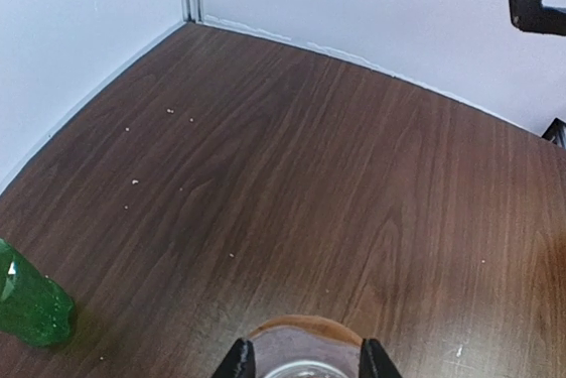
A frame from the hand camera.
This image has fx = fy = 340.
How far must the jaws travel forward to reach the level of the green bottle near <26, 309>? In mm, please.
53 mm
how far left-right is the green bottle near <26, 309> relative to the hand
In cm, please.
left 19 cm
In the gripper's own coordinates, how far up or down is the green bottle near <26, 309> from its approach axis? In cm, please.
down 7 cm
